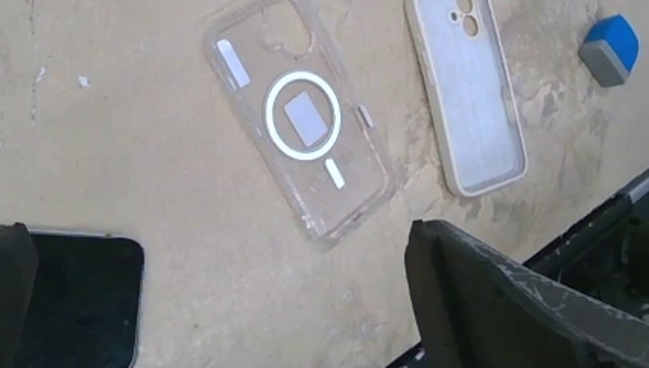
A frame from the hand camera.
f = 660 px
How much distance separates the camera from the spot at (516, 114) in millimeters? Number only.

499

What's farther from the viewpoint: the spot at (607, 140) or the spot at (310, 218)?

spot at (607, 140)

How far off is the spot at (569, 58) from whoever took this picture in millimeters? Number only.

557

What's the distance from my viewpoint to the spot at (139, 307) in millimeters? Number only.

337

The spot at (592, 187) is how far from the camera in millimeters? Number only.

564

